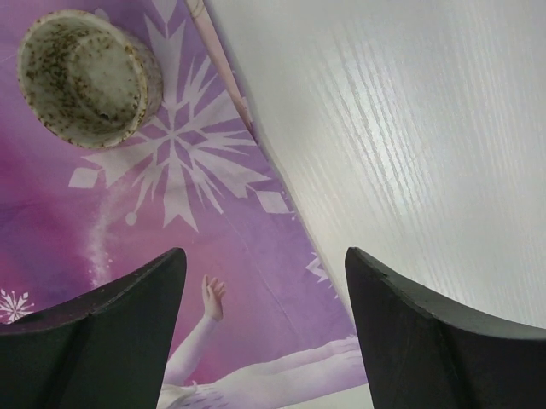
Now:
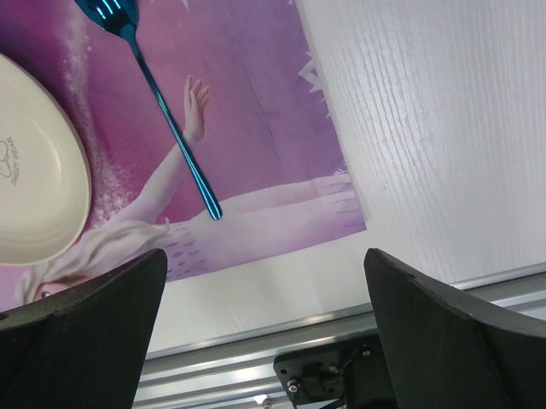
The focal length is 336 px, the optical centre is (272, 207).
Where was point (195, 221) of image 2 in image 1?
[221, 382]
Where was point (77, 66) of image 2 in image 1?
[101, 273]
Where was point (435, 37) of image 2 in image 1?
[427, 232]
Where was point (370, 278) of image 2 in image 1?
on the gripper
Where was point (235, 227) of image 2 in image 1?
[258, 384]
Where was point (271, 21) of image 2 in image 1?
[277, 233]
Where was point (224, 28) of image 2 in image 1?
[235, 241]
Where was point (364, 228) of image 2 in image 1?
hidden
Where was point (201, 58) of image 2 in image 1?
[216, 263]
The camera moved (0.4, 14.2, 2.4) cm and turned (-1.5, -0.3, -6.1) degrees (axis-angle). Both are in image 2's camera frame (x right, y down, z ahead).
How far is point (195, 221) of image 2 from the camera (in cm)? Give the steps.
Same point in image 1: (221, 382)
Lens distortion: small
Without the rotation = (221, 382) rotated by (1.5, 0.3, 6.1) degrees = (206, 365)
Disparity in y = 365 - 221 = 144 px
Pixels from centre = 365 - 207 = 158 px
Depth = (focal length · move down - pixels from centre · move ahead) / disparity = (336 · 14.2 - 158 · 2.4) / 144 = (4771.2 - 379.2) / 144 = 4392 / 144 = 30.5 cm
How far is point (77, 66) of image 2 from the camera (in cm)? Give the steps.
Same point in image 1: (101, 273)
Lens distortion: small
Without the rotation = (101, 273) rotated by (1.5, 0.3, 6.1) degrees = (98, 245)
Disparity in y = 245 - 66 = 179 px
Pixels from centre = 245 - 207 = 38 px
Depth = (focal length · move down - pixels from centre · move ahead) / disparity = (336 · 14.2 - 38 · 2.4) / 179 = (4771.2 - 91.2) / 179 = 4680 / 179 = 26.1 cm
